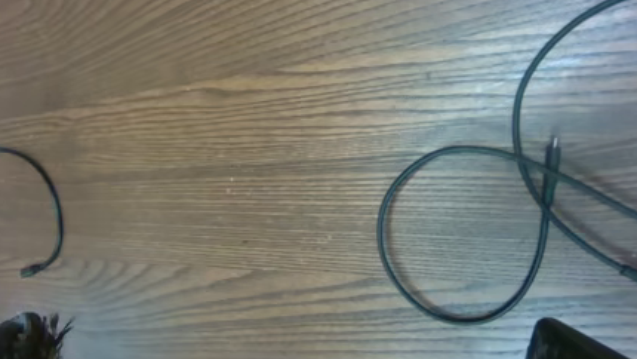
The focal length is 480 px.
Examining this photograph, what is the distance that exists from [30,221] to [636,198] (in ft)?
1.880

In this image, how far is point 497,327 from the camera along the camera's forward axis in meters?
0.330

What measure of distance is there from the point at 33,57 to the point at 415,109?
0.414 m

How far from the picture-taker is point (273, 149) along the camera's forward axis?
1.261ft

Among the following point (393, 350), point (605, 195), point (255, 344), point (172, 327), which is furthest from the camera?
point (172, 327)

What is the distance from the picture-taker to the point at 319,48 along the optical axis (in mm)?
355

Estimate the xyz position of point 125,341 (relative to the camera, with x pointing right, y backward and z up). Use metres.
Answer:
(-0.202, -0.494, -0.169)

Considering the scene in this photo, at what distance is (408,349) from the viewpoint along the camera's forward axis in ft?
1.181

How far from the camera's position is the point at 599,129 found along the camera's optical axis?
0.945 feet

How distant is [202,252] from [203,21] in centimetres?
20.2

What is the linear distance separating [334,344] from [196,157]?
0.195 m

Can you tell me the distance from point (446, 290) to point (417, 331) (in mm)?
40

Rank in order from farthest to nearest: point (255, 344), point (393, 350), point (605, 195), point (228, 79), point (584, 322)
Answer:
point (255, 344), point (228, 79), point (393, 350), point (584, 322), point (605, 195)

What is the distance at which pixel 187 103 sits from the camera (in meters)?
0.415

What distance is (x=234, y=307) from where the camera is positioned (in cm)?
42.4

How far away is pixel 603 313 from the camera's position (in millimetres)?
302

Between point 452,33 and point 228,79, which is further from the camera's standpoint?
point 228,79

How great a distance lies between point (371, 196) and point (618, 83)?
16.7 centimetres

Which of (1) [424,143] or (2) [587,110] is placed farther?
(1) [424,143]

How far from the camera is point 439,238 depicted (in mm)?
338

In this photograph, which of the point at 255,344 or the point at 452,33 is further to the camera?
the point at 255,344

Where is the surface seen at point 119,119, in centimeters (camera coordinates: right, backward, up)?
(-19.3, -45.3, 5.8)

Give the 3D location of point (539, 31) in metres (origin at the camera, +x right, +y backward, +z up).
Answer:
(0.134, -0.293, 0.089)
